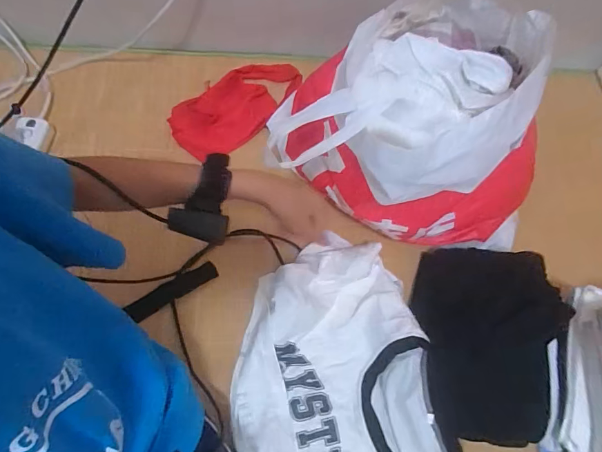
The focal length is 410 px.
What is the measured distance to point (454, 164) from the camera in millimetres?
478

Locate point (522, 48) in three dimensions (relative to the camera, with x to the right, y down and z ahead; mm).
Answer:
(364, -295, 699)

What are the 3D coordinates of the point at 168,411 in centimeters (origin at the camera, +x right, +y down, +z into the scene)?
(-14.3, 19.7, 43.8)

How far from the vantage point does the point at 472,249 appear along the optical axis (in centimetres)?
65.4

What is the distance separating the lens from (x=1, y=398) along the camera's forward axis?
21.0cm

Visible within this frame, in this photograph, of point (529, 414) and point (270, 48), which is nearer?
point (529, 414)

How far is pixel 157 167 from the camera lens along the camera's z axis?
453 millimetres

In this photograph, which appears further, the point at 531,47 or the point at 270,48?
the point at 270,48

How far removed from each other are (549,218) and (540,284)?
393 millimetres

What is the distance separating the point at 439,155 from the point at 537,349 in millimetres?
301

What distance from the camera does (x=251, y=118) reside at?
73.7 centimetres

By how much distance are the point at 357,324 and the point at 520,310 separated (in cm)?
21.5

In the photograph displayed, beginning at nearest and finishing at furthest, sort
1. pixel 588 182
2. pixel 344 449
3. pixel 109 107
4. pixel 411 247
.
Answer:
pixel 344 449 → pixel 411 247 → pixel 109 107 → pixel 588 182

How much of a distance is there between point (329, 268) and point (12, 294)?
440 mm

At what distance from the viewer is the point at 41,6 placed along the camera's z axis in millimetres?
679

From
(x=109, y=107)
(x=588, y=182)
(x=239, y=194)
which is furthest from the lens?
(x=588, y=182)

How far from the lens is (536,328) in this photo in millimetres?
566

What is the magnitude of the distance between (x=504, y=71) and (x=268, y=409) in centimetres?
59.3

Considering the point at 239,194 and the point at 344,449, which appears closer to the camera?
the point at 239,194

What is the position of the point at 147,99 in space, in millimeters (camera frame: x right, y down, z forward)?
(-296, -244, 759)

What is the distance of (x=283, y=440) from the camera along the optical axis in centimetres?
54.1

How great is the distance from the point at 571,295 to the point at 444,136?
0.34 m

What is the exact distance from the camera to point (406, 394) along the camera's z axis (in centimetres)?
56.1
